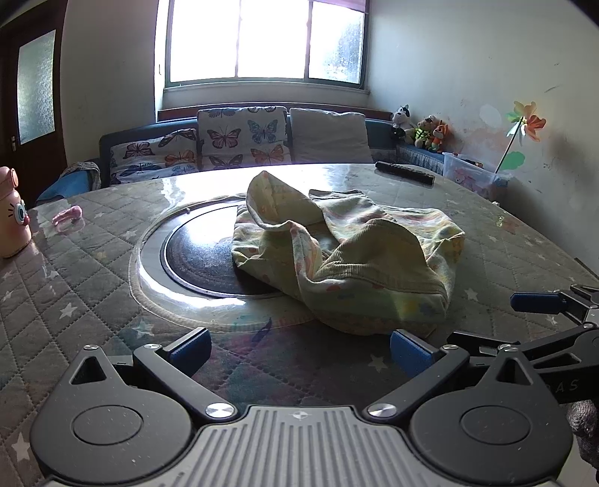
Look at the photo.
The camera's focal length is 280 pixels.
[request] Estimate how far from the lens pixel (x=448, y=86) is.
[A] 1.60 m [B] 0.75 m
[reply] A
[request] What's the range from the camera to pixel (x=476, y=240)?
[A] 0.39 m [B] 0.18 m
[reply] A
[request] What's the straight distance from pixel (x=330, y=227) over to pixel (x=231, y=244)?
[A] 0.13 m [B] 0.23 m [C] 0.44 m [D] 0.81 m
[reply] A
[request] How far away does pixel (x=231, y=244) sit from the point where this was shot?
[A] 0.34 m [B] 0.23 m
[reply] A
[request] How far apart, point to point, are pixel (x=148, y=172) and pixel (x=443, y=164)?
[A] 1.92 m [B] 1.33 m
[reply] A
